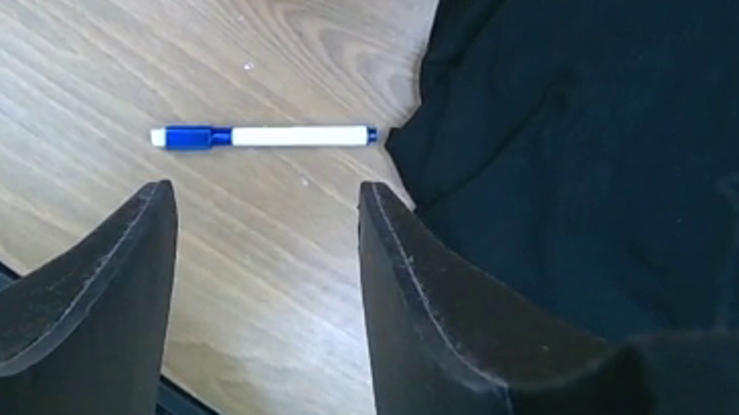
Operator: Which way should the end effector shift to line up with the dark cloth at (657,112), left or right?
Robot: Pretty sure it's right.
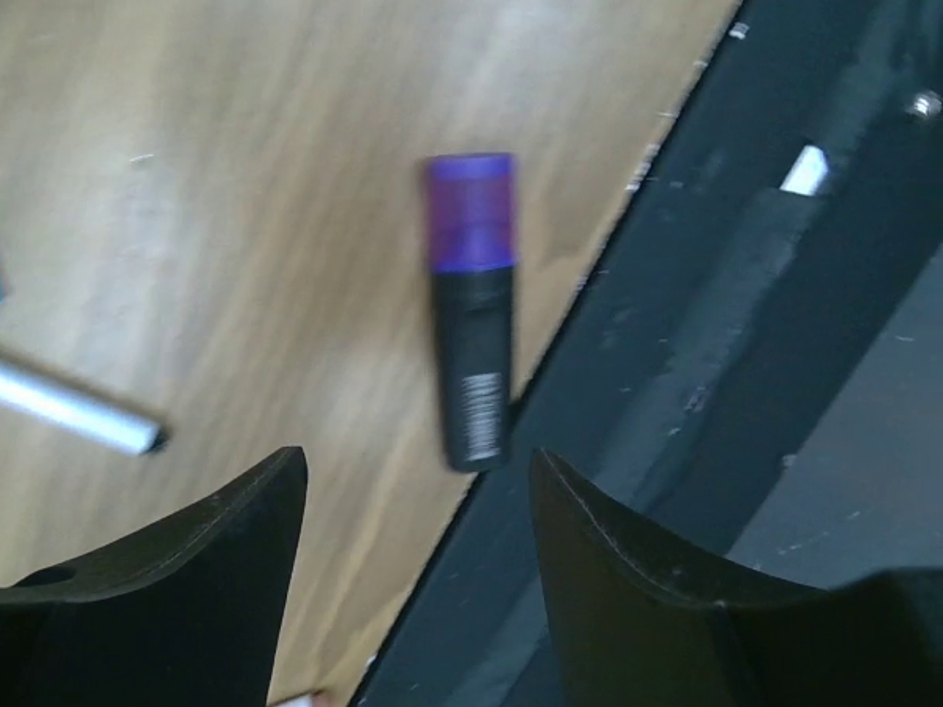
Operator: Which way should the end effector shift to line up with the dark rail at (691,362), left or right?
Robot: Pretty sure it's right.
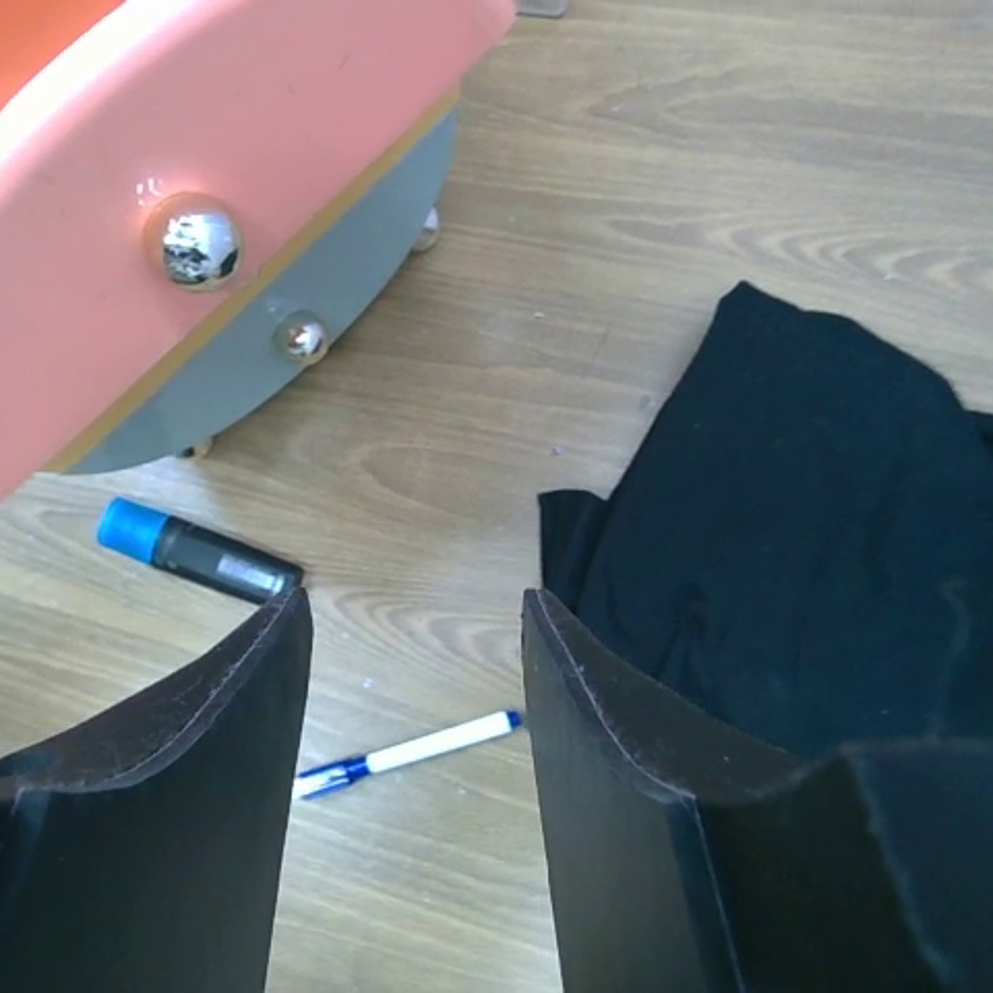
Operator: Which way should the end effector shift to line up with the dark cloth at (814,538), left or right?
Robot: Pretty sure it's right.
